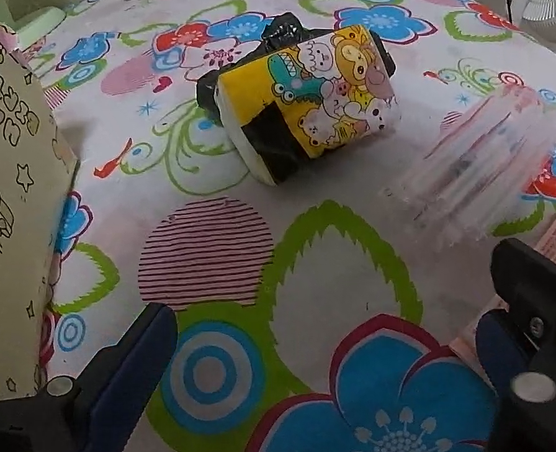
less depth (point 517,16 vs point 427,275): point 427,275
depth of point 87,94 (inches): 10
distance point 440,246 to point 87,94 (inches): 10
